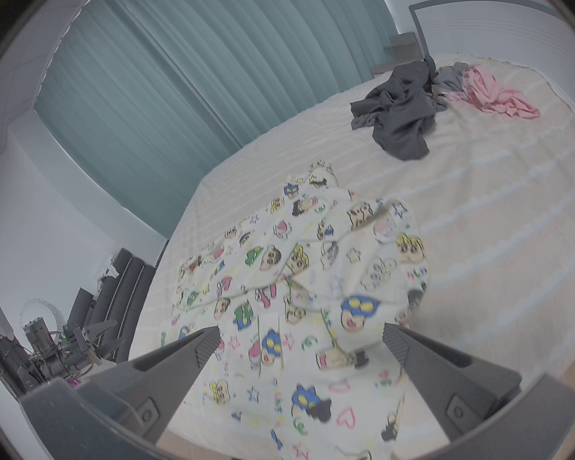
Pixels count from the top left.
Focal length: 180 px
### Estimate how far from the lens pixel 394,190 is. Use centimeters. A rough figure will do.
It's 28 cm away.

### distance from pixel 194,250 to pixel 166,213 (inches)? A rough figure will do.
I get 75 in.

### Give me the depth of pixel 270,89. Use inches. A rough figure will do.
Its depth is about 46 in.

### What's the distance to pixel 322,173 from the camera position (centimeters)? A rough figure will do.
It's 40 cm away.

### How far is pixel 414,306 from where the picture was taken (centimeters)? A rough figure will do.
It's 15 cm away.

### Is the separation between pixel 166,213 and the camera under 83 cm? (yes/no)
No

